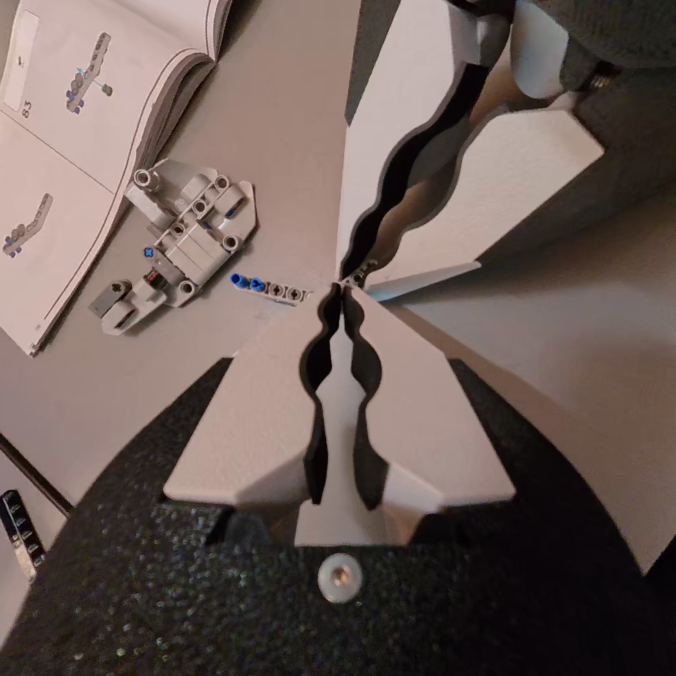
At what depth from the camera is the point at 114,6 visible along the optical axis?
198 mm

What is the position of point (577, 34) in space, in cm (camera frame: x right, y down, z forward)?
(4.8, -6.1, 7.1)

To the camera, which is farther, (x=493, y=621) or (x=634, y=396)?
(x=634, y=396)

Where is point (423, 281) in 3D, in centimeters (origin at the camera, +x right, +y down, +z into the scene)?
(3.1, -2.1, 13.0)

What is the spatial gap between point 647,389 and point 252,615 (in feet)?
0.52

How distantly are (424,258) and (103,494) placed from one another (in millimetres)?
105

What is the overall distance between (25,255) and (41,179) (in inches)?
1.82

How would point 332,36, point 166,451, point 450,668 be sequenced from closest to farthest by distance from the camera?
point 450,668, point 166,451, point 332,36

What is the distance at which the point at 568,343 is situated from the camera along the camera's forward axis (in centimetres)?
14.5

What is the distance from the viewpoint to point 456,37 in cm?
8.9

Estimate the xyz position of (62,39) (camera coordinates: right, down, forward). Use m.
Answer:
(-0.153, -0.166, 0.199)

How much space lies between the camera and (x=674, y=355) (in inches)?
5.35

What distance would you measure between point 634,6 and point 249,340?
0.17 meters

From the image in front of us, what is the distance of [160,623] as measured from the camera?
47mm

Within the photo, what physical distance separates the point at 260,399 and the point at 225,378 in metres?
0.01

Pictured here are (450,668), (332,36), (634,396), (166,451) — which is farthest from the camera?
(332,36)

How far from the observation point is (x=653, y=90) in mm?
70

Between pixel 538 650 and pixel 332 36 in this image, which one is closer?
pixel 538 650

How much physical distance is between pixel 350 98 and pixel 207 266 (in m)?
0.10

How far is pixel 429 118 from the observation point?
100mm

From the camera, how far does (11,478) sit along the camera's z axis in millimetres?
215

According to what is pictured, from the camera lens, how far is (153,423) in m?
0.08

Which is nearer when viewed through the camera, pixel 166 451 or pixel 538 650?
pixel 538 650
